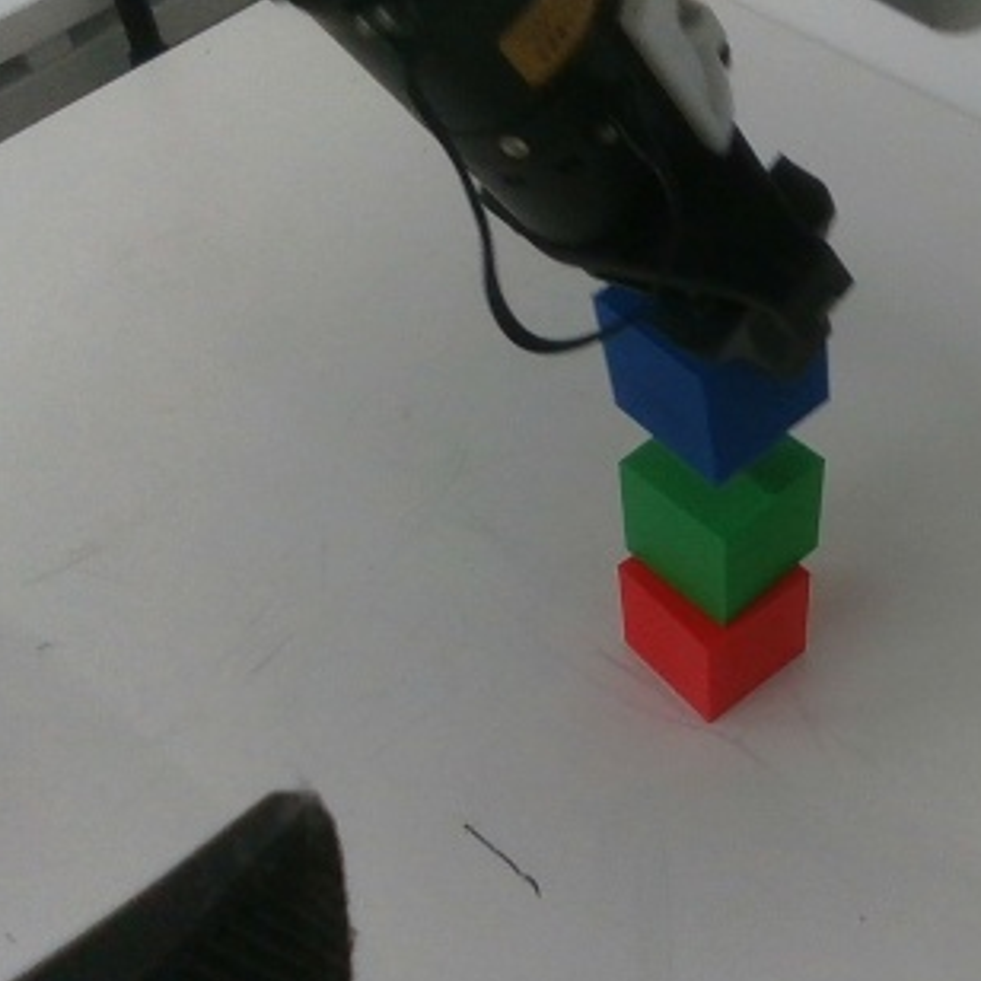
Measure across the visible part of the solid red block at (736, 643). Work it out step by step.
Real span ≈ 6.8 cm
Edges: (625, 637), (803, 647)
Apparent span = √((803 − 625)² + (647 − 637)²) = 178 px
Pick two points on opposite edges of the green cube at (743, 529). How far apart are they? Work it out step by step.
Real span ≈ 6.7 cm
Edges: (626, 533), (817, 528)
Apparent span = √((817 − 626)² + (533 − 528)²) = 191 px
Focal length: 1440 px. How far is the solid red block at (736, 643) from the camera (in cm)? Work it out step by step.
Depth = focal length × real span ÷ apparent span = 1440 × 6.8 ÷ 178 = 55.0 cm
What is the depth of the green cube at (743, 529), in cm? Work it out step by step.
Depth = focal length × real span ÷ apparent span = 1440 × 6.7 ÷ 191 = 50.5 cm
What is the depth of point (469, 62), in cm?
28.3
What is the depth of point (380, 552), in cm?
58.1
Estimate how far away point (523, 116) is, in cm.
29.9
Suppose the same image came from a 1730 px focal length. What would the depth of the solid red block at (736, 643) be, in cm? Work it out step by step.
Depth = focal length × real span ÷ apparent span = 1730 × 6.8 ÷ 178 = 66.1 cm
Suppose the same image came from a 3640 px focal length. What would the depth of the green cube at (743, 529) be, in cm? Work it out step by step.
Depth = focal length × real span ÷ apparent span = 3640 × 6.7 ÷ 191 = 127.7 cm
